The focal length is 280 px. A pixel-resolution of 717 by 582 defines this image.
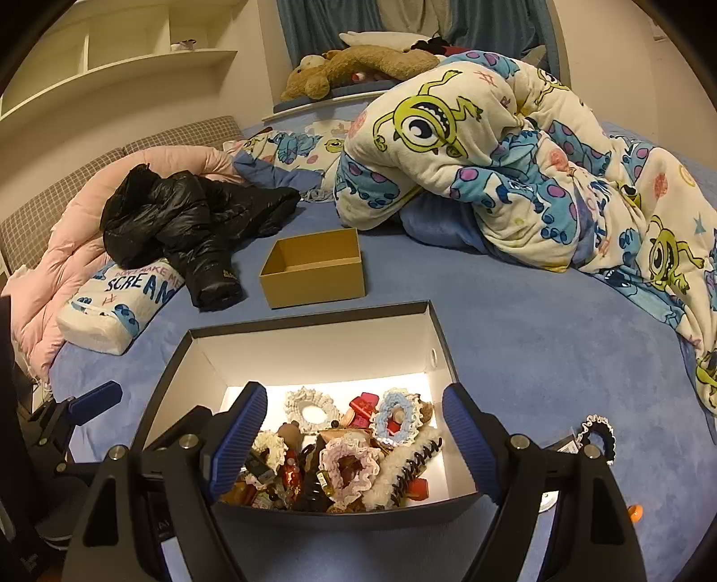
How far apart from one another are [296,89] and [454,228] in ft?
3.85

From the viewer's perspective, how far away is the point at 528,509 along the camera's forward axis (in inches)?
1.82

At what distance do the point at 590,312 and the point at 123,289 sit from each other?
3.450 ft

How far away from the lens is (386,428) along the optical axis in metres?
0.28

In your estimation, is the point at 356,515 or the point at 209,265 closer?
the point at 356,515

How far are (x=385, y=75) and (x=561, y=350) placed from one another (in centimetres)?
124.9

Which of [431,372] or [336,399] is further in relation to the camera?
[336,399]

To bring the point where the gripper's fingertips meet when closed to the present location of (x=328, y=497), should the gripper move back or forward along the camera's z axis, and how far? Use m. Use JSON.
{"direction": "forward", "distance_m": 0.076}

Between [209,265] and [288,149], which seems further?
[288,149]

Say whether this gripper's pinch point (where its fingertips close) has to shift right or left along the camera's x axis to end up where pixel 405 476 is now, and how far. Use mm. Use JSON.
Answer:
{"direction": "right", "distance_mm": 46}

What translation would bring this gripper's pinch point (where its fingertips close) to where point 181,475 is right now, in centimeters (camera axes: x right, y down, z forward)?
(-5.1, 1.2, -7.1)

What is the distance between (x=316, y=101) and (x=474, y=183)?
40.83 inches

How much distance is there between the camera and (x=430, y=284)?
527 mm

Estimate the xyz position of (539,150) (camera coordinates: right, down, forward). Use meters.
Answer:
(0.424, -0.362, 0.444)

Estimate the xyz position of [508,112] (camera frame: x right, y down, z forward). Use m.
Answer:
(0.332, -0.422, 0.407)

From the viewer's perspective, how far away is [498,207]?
473 millimetres

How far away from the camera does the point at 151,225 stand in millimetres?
577

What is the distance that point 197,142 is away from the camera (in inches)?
42.55

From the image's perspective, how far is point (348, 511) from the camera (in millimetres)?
188

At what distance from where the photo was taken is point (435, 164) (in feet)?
1.56

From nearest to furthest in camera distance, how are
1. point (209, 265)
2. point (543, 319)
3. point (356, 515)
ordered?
point (356, 515) < point (543, 319) < point (209, 265)

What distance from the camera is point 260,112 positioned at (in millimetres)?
1226

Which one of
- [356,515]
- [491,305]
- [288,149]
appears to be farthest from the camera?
[288,149]

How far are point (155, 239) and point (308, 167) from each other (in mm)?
749

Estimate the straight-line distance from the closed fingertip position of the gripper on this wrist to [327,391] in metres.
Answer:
0.24

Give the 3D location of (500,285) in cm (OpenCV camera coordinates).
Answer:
(29.0, -4.7, 48.6)

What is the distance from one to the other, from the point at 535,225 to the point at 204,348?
640 mm
